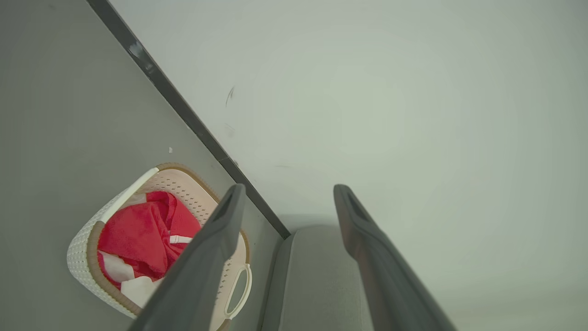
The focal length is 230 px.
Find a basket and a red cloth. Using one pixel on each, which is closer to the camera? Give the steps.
Basket: pixel (170, 177), depth: about 42.4 cm
Red cloth: pixel (141, 225), depth: about 37.1 cm
Comparison: 37.1 < 42.4
Closer: red cloth
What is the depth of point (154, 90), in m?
0.585
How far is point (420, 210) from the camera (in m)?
0.720
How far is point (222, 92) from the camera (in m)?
0.583
